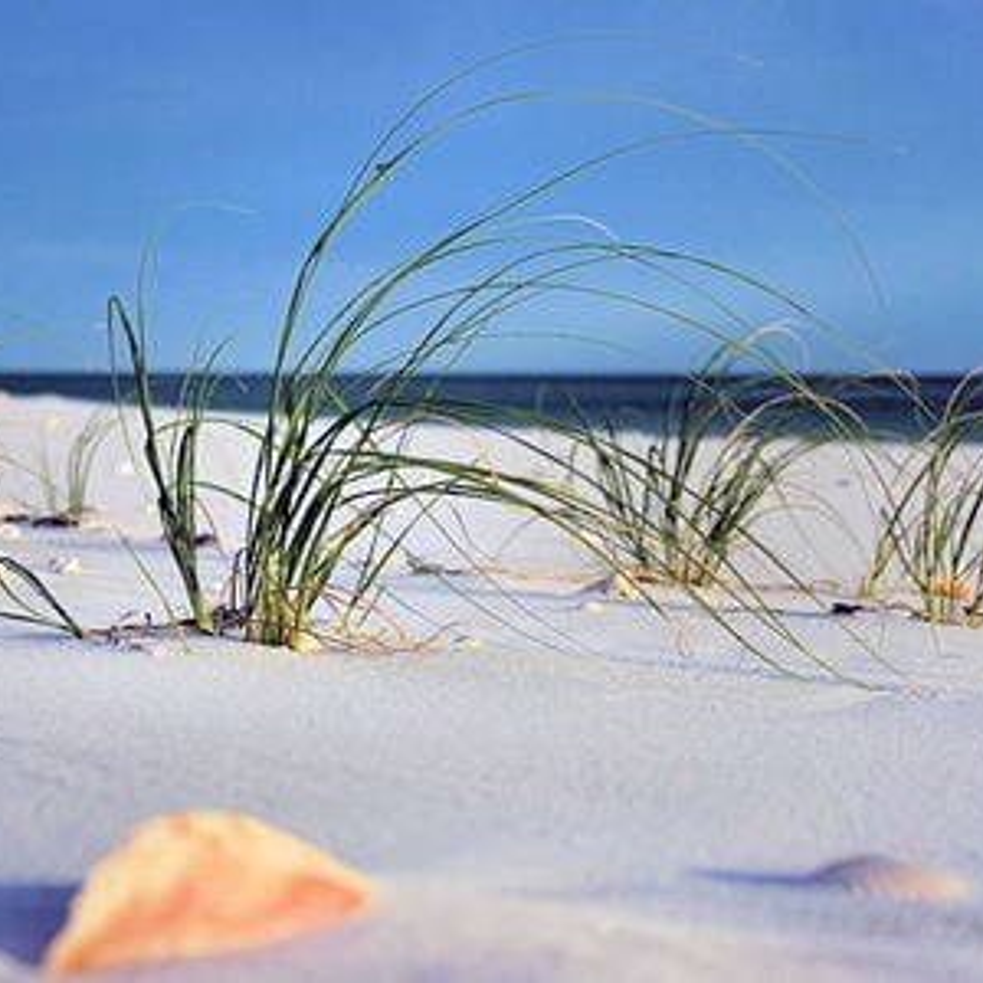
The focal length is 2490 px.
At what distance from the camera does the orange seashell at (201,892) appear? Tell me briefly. Looks like 18 inches.
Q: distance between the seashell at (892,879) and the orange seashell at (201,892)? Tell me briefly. That's roughly 6 inches.
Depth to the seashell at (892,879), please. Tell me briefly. I'd say 20 inches.
